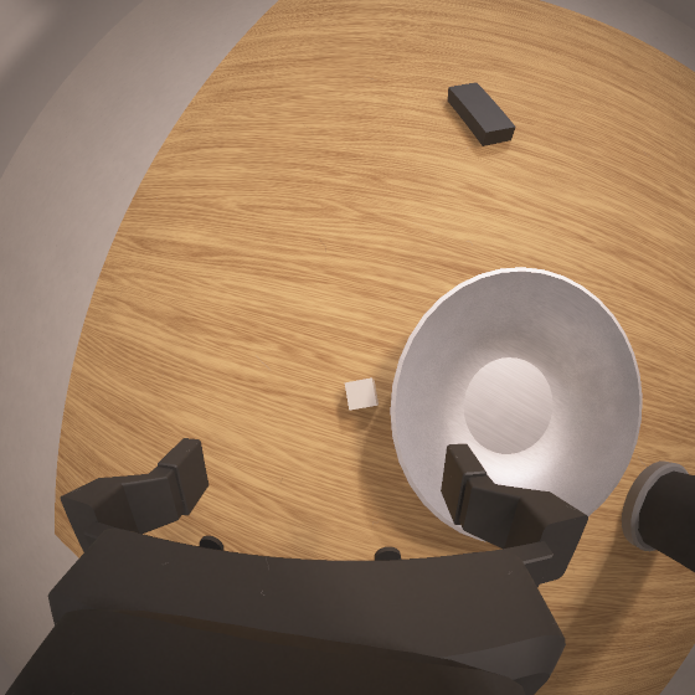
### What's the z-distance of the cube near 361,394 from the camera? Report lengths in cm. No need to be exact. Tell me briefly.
Roughly 26 cm from the viewpoint.

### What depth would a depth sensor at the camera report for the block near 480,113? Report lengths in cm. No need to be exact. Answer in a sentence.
It's 28 cm away.

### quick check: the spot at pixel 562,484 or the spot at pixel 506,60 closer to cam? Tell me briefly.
Closer: the spot at pixel 562,484

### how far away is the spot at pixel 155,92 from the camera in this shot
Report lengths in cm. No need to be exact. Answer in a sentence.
I'd say 151 cm.

